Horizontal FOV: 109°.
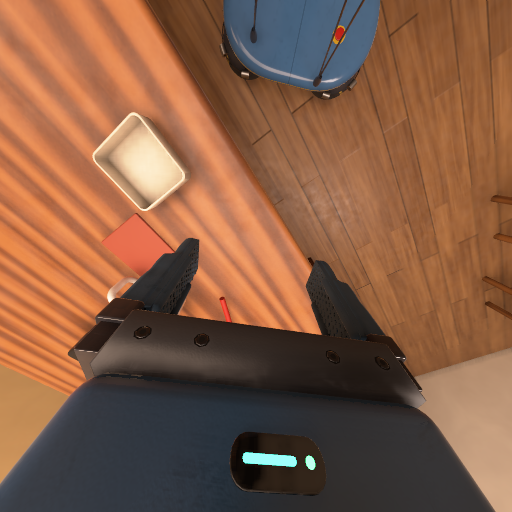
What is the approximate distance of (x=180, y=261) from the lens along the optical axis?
0.111m

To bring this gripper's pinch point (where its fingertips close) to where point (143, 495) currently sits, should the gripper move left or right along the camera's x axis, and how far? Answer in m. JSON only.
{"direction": "left", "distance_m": 0.018}

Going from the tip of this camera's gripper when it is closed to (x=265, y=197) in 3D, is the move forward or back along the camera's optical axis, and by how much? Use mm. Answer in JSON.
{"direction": "forward", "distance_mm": 142}

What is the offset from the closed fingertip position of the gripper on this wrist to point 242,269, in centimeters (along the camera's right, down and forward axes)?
(-2.6, 1.9, 20.1)

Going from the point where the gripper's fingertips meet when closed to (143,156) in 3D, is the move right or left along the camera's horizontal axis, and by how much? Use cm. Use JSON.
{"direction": "left", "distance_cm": 16.2}

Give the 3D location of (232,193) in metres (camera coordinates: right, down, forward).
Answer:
(-0.037, -0.099, 0.289)

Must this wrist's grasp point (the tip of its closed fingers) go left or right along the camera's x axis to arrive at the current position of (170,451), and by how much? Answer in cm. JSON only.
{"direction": "left", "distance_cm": 1.6}

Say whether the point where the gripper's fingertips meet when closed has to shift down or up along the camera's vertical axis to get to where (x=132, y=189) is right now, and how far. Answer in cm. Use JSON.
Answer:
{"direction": "up", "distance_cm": 10.7}

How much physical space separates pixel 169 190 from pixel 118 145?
9.2 centimetres

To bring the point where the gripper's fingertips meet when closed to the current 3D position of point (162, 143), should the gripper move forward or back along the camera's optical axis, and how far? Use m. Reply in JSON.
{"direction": "forward", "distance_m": 0.079}

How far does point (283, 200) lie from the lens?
120.9cm

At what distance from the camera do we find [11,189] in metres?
0.286

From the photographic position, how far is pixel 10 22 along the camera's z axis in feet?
0.669

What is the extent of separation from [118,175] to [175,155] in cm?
9.1

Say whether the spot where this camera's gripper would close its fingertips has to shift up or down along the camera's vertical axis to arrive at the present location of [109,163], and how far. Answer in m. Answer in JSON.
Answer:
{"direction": "up", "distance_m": 0.139}

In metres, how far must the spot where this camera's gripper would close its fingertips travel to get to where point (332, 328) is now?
0.074

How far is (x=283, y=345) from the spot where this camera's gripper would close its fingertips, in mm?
96

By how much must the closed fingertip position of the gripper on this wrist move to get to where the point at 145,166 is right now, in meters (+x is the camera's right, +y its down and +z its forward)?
(-0.163, -0.139, 0.115)

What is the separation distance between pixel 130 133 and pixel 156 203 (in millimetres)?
94

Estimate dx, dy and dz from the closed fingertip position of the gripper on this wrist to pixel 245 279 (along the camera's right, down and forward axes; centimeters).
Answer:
(-2.1, 4.0, 21.2)
